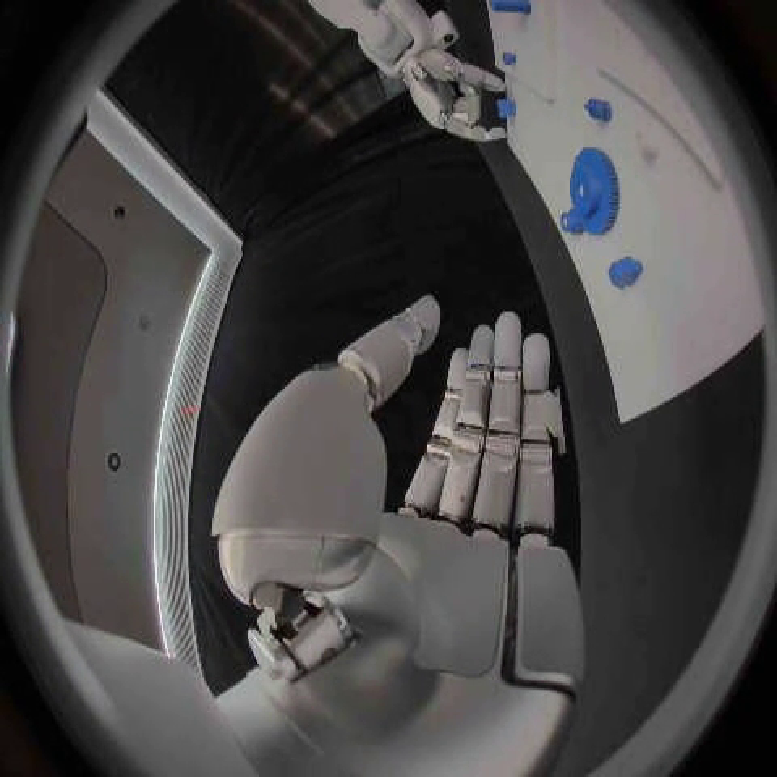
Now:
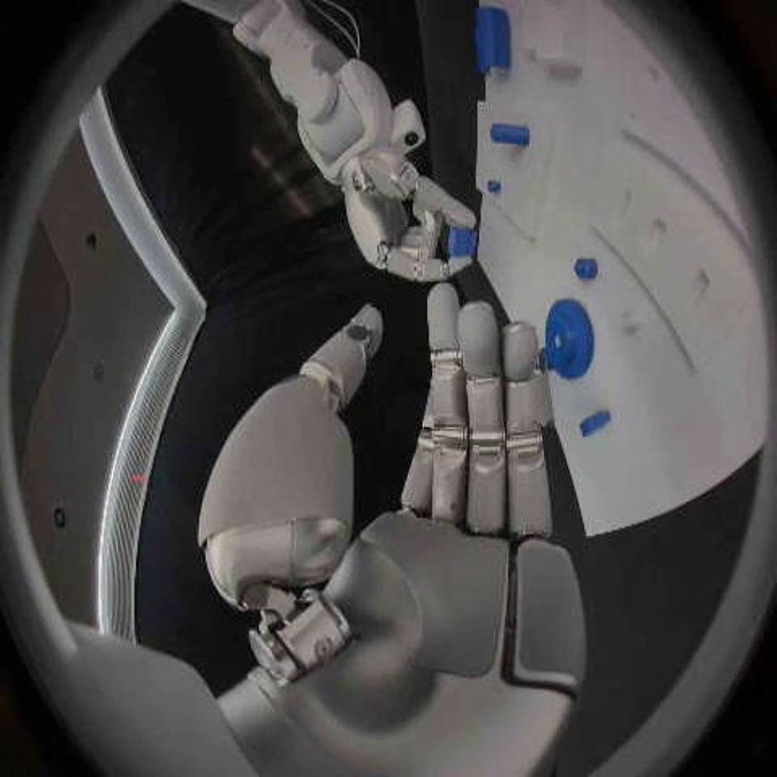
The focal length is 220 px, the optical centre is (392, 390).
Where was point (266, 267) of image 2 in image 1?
[297, 195]
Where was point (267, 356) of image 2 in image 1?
[306, 277]
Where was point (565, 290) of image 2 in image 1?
[585, 140]
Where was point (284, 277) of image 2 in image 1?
[316, 201]
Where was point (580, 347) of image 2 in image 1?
[604, 195]
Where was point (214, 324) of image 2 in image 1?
[251, 258]
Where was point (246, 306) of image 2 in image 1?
[282, 236]
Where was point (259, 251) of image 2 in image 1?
[289, 181]
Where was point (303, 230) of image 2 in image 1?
[331, 152]
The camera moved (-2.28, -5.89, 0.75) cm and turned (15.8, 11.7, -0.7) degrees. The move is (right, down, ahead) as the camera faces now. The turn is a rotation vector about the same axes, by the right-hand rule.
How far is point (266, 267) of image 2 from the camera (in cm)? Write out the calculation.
Match in image 1: (297, 195)
Lens distortion: too large to triangulate
Estimated depth: about 141.9 cm
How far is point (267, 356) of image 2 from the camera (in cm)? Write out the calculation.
Match in image 1: (306, 277)
Lens distortion: too large to triangulate
Estimated depth: about 106.4 cm
